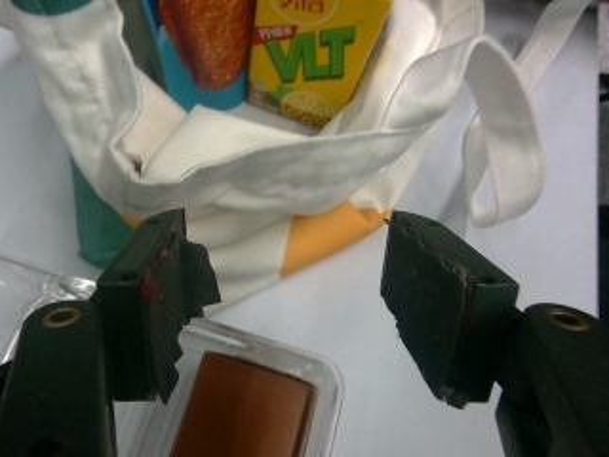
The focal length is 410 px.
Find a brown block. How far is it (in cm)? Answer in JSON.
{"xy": [246, 408], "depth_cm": 15.6}
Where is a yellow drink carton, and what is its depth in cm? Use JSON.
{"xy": [316, 50], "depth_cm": 22.2}
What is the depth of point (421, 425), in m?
0.218
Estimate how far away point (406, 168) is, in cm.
26.4
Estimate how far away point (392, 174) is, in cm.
25.9
